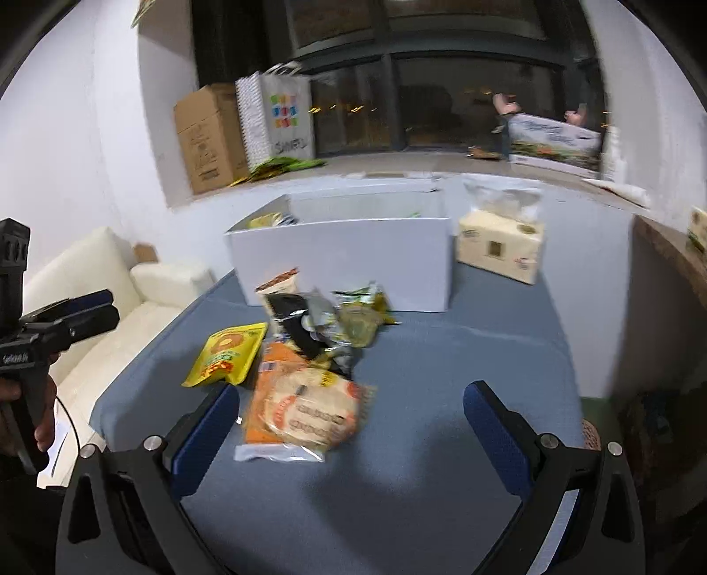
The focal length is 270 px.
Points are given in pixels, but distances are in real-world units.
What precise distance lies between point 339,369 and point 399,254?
0.441 ft

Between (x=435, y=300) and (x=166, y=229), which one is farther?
(x=166, y=229)

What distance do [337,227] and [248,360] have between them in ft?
0.561

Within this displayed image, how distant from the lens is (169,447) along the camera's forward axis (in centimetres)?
6.0

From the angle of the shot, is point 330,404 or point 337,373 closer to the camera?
point 330,404

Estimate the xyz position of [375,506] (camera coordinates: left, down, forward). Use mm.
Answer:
(-19, 143, 154)

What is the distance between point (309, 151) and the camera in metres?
0.997

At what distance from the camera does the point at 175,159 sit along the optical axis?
75.0 cm

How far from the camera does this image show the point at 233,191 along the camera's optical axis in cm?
65.1

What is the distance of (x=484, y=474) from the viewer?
15.6 cm

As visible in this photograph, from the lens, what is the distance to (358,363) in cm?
27.2

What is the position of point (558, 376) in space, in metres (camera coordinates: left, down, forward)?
(-0.213, 0.072, 0.209)

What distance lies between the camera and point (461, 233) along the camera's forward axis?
373 mm

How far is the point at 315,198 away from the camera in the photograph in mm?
468

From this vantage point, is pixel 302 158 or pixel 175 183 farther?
pixel 302 158

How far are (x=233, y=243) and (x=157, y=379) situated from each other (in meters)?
0.209

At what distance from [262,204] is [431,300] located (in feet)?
1.713

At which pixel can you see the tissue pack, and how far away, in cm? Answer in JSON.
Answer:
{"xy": [499, 243], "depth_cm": 33.5}
